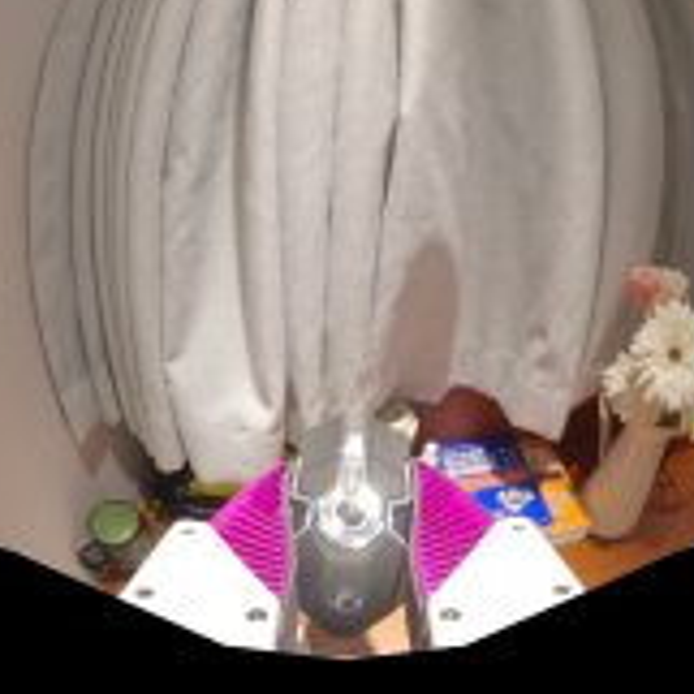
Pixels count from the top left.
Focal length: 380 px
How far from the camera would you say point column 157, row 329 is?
About 30.5 centimetres.
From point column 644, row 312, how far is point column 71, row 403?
About 67.4 centimetres.
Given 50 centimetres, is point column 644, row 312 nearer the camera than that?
Yep.
